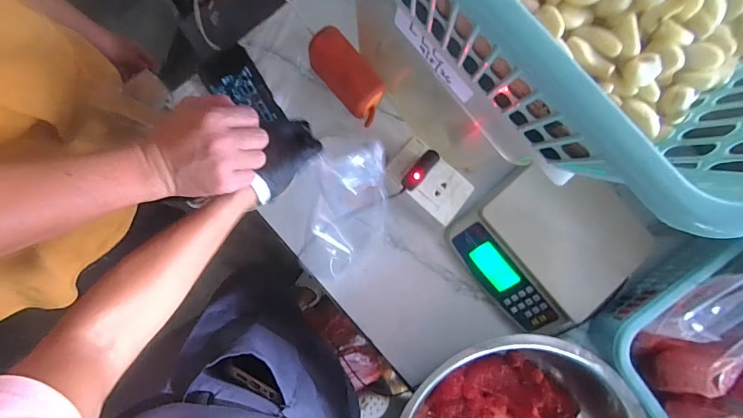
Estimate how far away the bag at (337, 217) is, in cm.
52.6
